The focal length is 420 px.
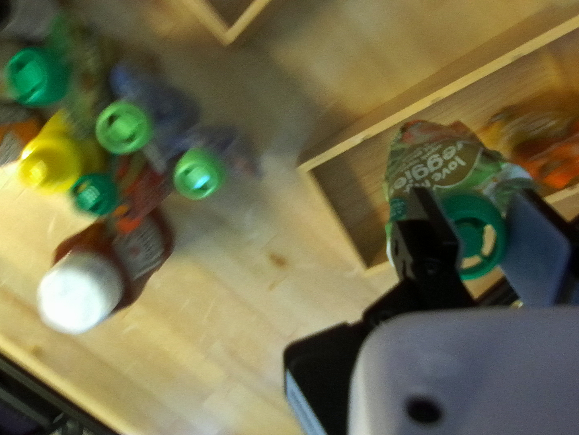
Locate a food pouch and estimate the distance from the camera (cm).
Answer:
[442, 158], 17.7 cm

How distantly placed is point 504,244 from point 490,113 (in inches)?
11.43

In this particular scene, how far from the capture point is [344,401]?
92mm

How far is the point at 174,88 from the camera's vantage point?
399mm

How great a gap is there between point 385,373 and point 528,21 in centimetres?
40.4

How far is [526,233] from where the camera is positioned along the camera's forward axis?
151mm

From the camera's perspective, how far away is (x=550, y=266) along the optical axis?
13.6 cm

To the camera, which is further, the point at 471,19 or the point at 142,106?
the point at 471,19

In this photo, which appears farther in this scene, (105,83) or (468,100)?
(468,100)

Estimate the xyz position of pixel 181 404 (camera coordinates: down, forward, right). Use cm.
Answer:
(22.8, 52.5, -13.2)

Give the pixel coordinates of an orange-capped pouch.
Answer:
(555, 148)

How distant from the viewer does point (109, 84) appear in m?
0.303

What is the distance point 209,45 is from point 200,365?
1.165 feet

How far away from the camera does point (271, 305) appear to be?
481 millimetres

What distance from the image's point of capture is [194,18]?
0.388 meters

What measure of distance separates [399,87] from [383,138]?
0.051 m

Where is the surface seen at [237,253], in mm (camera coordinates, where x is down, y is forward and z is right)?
(39, 461, -56)

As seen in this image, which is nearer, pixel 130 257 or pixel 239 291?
pixel 130 257

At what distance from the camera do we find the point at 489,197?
165 millimetres
